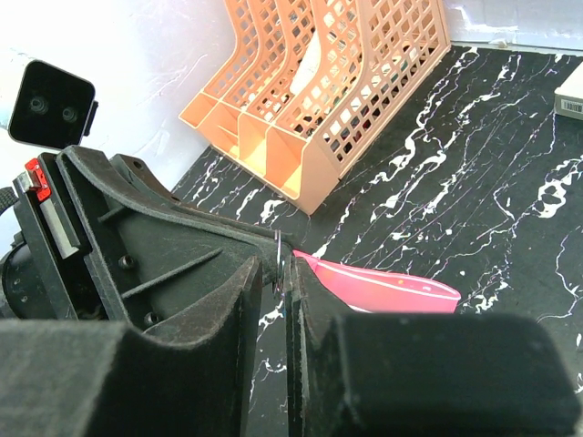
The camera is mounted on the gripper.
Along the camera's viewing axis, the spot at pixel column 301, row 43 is 55.1 cm out.
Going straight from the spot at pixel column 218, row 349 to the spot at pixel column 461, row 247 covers 36.3 cm.
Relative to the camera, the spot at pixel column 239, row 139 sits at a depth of 55.9 cm.
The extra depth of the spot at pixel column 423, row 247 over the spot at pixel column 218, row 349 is 33.3 cm.
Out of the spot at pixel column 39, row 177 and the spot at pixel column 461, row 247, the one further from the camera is the spot at pixel column 461, row 247.
